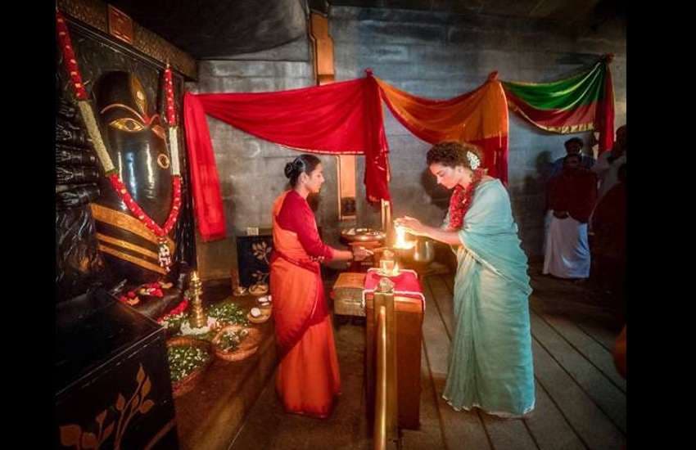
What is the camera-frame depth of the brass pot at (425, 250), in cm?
301.4
